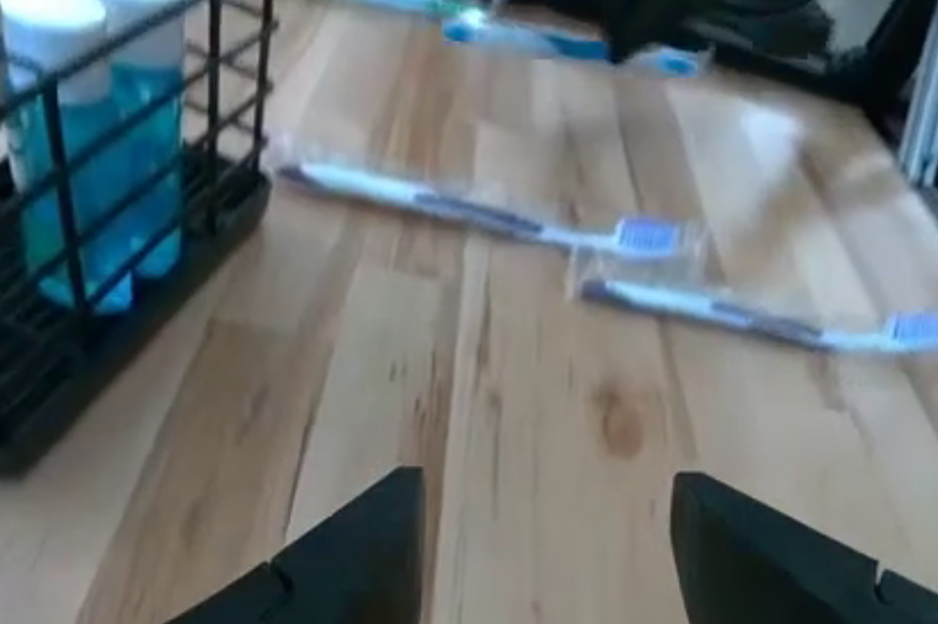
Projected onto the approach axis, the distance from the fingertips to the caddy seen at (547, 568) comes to 9.7 cm.
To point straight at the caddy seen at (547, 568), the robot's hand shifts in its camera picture down.
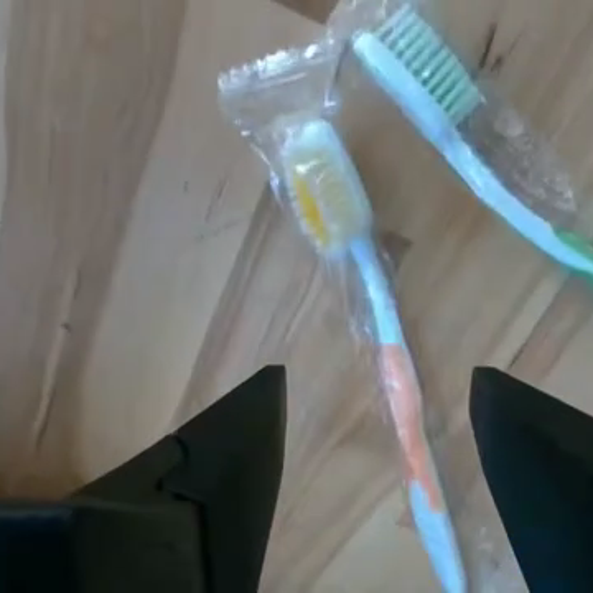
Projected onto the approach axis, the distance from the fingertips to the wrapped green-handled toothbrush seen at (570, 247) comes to 3.4 cm.
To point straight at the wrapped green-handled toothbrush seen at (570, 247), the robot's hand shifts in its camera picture up.
